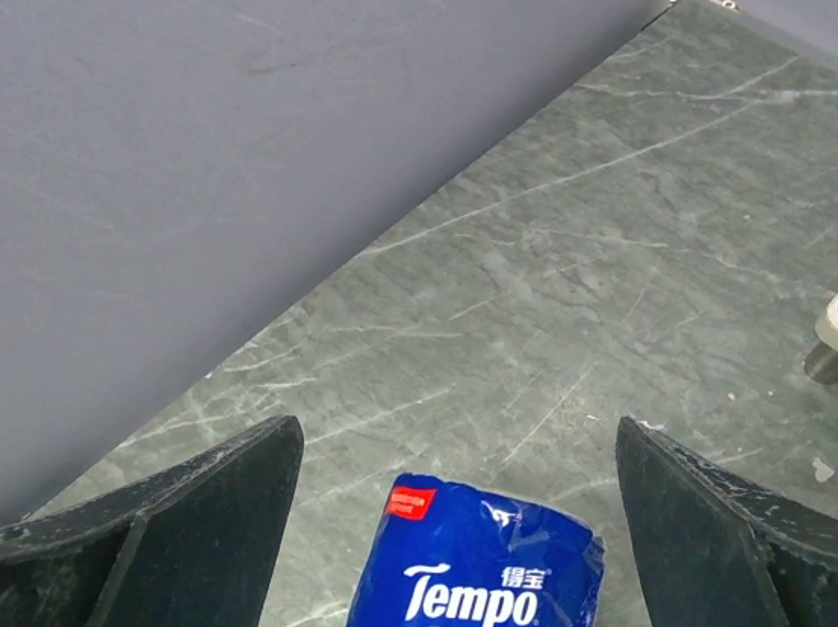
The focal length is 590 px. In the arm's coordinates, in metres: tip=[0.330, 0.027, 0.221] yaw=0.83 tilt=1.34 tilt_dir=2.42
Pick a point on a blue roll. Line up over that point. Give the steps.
Blue roll: pixel (472, 612)
Where the gripper would land: (505, 520)
Gap right in the image ≈ -0.013 m
Gap up in the image ≈ -0.035 m
Image right, in the arm's axes = (cos(yaw), sin(yaw)) = (cos(0.83), sin(0.83)) = (0.675, 0.738)
Image up, in the arm's axes = (-sin(yaw), cos(yaw)) = (-0.738, 0.675)
Move = gap right * image right + gap up * image up = -0.013 * (0.675, 0.738) + (-0.035) * (-0.738, 0.675) = (0.017, -0.033) m
New position = tip + move = (0.330, 0.027) + (0.017, -0.033) = (0.347, -0.006) m
Distance to move = sqrt(0.017^2 + (-0.033)^2) = 0.037 m
Already lined up (within 0.02 m)? 0.037 >= 0.02, so no
